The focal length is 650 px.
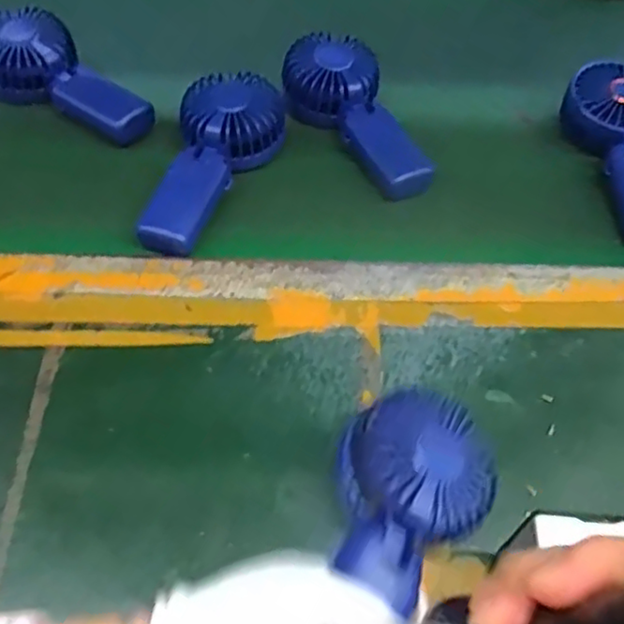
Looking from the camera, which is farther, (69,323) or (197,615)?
(69,323)

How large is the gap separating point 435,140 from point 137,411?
0.34 m

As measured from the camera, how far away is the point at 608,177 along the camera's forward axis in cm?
53.9

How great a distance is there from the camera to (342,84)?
0.56 metres

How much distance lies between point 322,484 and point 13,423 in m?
0.20

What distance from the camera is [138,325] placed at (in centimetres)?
45.3

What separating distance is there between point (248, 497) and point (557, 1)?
24.61 inches

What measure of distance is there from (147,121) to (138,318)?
20.6cm

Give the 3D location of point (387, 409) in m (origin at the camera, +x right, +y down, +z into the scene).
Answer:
(0.042, 0.055, 0.364)

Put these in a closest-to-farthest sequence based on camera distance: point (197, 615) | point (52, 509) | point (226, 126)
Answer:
1. point (197, 615)
2. point (52, 509)
3. point (226, 126)

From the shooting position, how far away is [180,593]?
284 mm

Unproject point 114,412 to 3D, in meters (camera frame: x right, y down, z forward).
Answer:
(-0.126, 0.065, 0.417)

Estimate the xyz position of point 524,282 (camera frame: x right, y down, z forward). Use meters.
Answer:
(0.158, -0.022, 0.486)

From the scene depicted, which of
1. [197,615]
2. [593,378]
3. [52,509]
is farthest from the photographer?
[593,378]

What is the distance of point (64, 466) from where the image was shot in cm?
39.7

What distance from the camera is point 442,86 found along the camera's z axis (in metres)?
0.62

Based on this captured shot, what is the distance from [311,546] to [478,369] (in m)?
0.16

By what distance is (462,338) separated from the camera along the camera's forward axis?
0.46 meters

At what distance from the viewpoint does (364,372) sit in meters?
0.44

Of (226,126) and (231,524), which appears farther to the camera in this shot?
(226,126)

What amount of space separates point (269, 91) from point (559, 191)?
0.26m

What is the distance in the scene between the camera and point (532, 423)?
0.42 metres

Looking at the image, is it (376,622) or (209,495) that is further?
(209,495)
